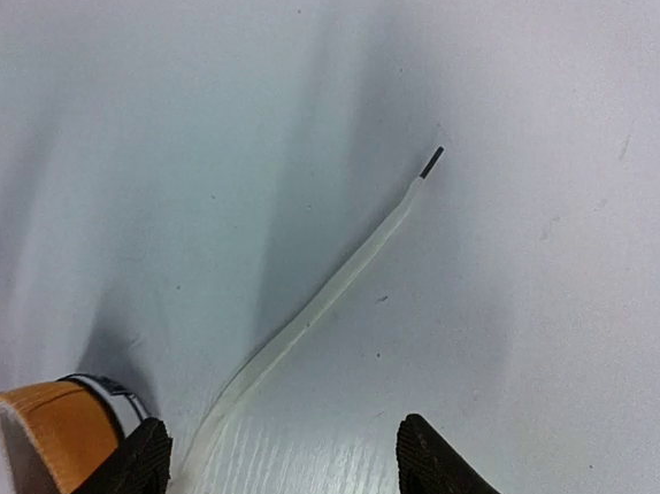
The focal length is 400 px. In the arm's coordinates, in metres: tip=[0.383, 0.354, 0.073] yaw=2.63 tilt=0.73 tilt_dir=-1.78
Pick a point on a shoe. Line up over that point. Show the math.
Shoe: at (60, 427)
Where the gripper would land: (333, 390)
Gap right in the image ≈ -0.105 m
Gap up in the image ≈ -0.019 m
Image right, in the arm's axes = (cos(yaw), sin(yaw)) = (cos(2.63), sin(2.63)) = (-0.872, 0.490)
Image up, in the arm's axes = (-sin(yaw), cos(yaw)) = (-0.490, -0.872)
Move = gap right * image right + gap up * image up = -0.105 * (-0.872, 0.490) + (-0.019) * (-0.490, -0.872) = (0.101, -0.035) m
New position = tip + move = (0.383, 0.354) + (0.101, -0.035) = (0.484, 0.319) m
Distance to move = sqrt(0.101^2 + (-0.035)^2) = 0.107 m
Already lined up (within 0.02 m)? 0.107 >= 0.02, so no
